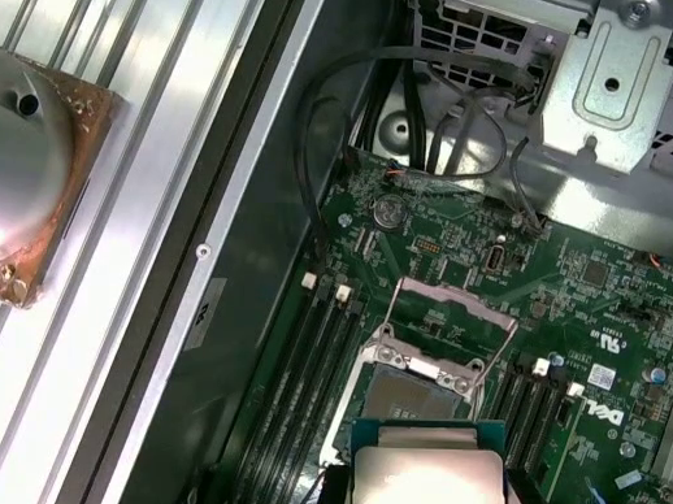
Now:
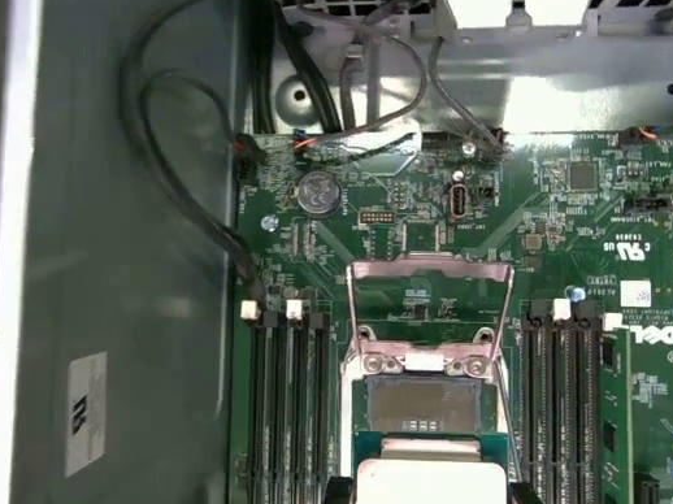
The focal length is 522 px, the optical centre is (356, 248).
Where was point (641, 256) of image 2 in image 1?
[616, 350]
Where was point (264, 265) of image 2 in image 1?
[329, 250]
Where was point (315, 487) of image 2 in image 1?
[307, 430]
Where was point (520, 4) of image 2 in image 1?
[591, 146]
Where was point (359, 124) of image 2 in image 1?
[439, 170]
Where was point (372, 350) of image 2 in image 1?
[389, 344]
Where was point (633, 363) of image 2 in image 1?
[579, 426]
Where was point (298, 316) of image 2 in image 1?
[344, 299]
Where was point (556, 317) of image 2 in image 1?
[535, 371]
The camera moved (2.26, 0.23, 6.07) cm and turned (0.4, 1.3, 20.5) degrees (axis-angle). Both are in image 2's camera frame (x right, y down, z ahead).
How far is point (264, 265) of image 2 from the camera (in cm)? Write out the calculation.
Same point in image 1: (329, 250)
Lens distortion: small
With the camera's turn undone = (329, 250) rotated by (-0.4, -1.3, -20.5) degrees = (320, 265)
Parallax in x = 320 - 264 = 56 px
Pixels from centre = 320 - 356 = -36 px
Depth = (focal length × move right - pixels from centre × move ahead) / parallax = (522 × 2.26 - (-36) × 6.07) / 56 = (1179.72 - (-218.52)) / 56 = 1398.24 / 56 = 25.0 cm
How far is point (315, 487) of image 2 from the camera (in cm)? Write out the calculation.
Same point in image 1: (307, 430)
Lens distortion: small
With the camera's turn undone = (307, 430) rotated by (-0.4, -1.3, -20.5) degrees = (363, 442)
Parallax in x = 363 - 315 = 48 px
Pixels from centre = 363 - 356 = 7 px
Depth = (focal length × move right - pixels from centre × move ahead) / parallax = (522 × 2.26 - 7 × 6.07) / 48 = (1179.72 - 42.49) / 48 = 1137.23 / 48 = 23.7 cm
